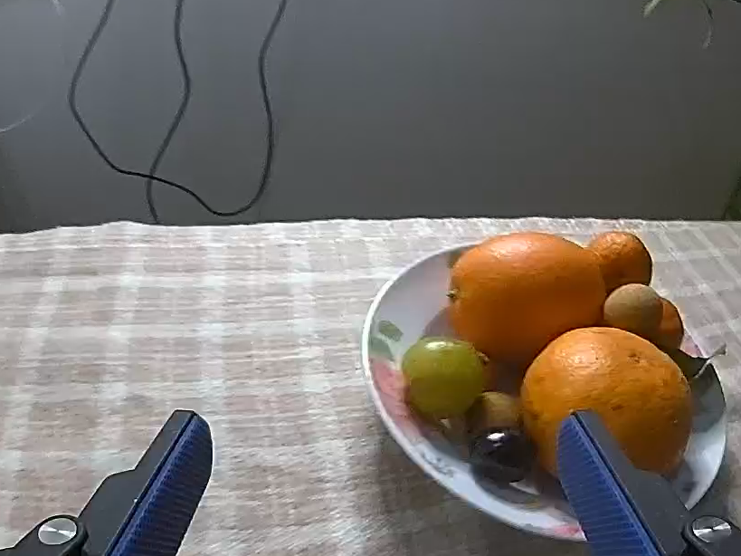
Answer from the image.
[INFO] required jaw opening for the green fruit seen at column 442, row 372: 3.2 cm.
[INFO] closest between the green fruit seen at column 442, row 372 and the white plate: The green fruit.
